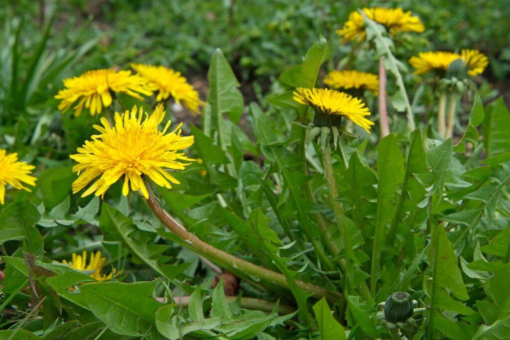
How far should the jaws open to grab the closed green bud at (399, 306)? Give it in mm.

About 12 mm.

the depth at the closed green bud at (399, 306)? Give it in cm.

About 30.0 cm.

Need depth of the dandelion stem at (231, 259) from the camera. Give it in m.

About 0.343 m.

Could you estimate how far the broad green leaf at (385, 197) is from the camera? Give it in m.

About 0.344 m.

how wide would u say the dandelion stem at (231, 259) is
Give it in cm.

About 0.5 cm.

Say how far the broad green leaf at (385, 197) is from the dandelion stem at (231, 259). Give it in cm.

About 6.6 cm.

